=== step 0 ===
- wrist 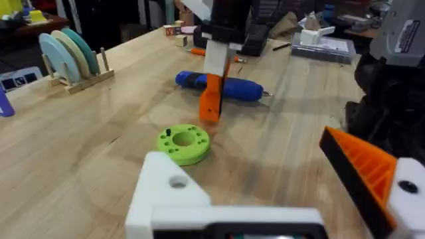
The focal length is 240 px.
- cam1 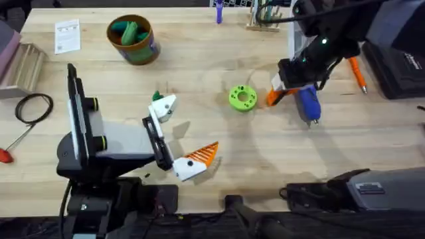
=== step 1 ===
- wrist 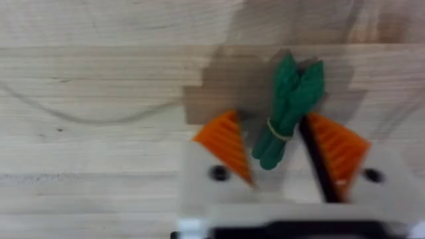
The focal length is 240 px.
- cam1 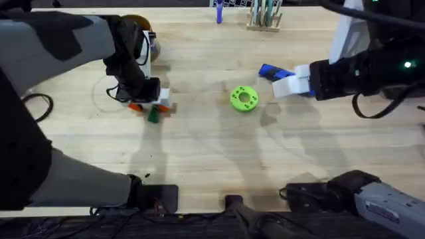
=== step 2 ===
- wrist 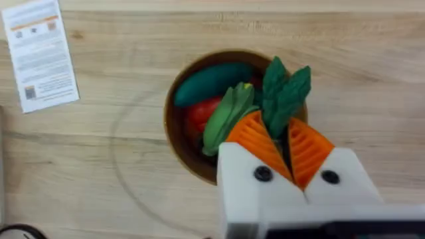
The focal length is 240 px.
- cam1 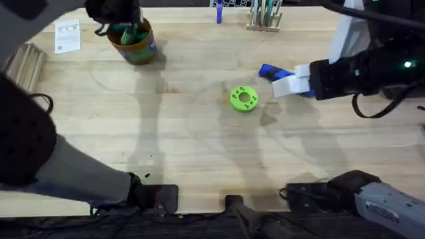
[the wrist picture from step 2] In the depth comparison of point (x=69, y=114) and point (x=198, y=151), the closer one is point (x=198, y=151).
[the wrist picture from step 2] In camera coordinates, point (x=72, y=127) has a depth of 372mm.
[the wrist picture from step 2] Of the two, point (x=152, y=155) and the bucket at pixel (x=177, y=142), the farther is point (x=152, y=155).
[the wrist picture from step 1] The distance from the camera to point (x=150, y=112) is 195mm.
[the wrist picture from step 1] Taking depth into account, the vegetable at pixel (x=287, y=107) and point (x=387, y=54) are 74mm apart.
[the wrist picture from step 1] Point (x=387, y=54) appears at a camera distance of 164mm.
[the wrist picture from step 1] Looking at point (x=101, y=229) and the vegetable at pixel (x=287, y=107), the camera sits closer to the vegetable at pixel (x=287, y=107).
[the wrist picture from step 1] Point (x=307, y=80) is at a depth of 176mm.
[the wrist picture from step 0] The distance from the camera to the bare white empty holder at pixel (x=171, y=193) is 105mm.
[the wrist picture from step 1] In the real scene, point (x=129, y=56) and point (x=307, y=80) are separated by 128mm, point to point.
